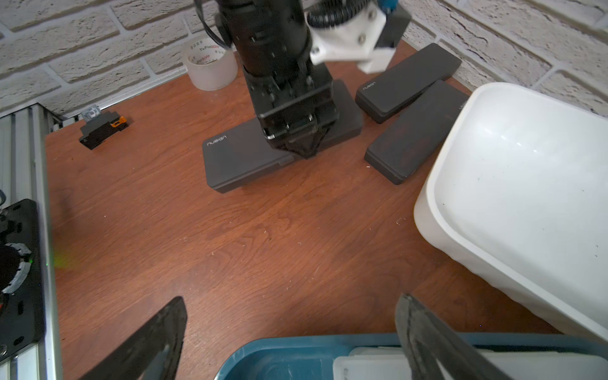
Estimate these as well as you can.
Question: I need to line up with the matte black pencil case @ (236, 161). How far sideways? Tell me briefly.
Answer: Should be 0.074m left.

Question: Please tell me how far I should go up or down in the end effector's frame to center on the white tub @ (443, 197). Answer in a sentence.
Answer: Shift 0.057m down.

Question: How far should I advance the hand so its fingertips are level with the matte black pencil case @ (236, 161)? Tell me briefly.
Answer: 0.191m from the fingertips.

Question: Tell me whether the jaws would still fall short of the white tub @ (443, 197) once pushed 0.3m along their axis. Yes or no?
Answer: no

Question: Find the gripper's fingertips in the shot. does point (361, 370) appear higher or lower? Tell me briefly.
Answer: In the shot, point (361, 370) appears lower than the gripper's fingertips.

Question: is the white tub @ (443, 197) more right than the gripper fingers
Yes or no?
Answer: yes

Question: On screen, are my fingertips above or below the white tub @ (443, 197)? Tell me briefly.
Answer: In the 2D image, the fingertips are below the white tub @ (443, 197).

